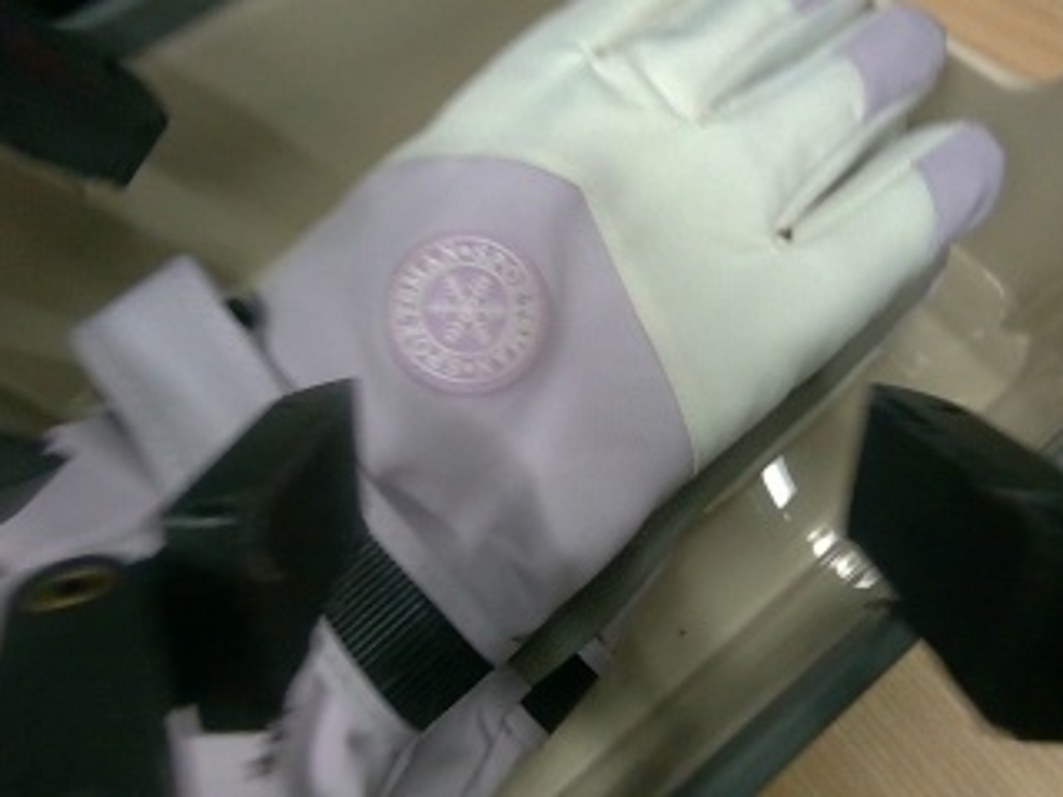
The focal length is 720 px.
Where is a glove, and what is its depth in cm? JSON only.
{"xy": [529, 333], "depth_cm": 13.2}
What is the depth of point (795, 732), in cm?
9.9
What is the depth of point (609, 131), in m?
0.144
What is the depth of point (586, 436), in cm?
12.9
